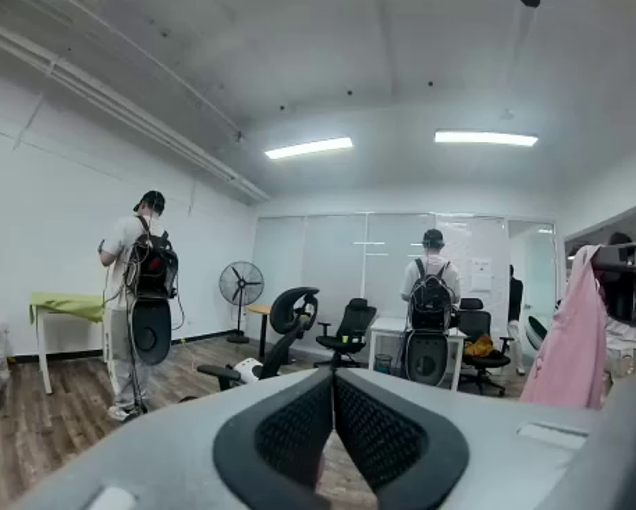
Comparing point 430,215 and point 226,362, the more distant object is point 430,215.
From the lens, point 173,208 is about 288 centimeters away.
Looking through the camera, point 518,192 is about 264 centimeters away.
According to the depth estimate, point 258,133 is 358 centimeters from the camera.
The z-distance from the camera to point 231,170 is 323 centimeters.
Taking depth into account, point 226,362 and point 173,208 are 242 centimeters apart.
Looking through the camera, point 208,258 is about 350 centimeters away.
